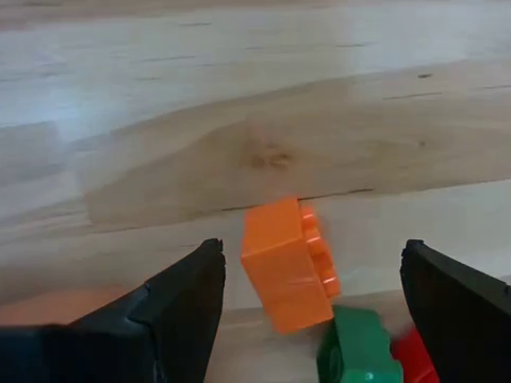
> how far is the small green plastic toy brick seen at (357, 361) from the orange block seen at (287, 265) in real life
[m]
0.051
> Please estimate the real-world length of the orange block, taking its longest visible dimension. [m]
0.042
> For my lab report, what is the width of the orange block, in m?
0.025
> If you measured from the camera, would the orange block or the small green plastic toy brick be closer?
orange block
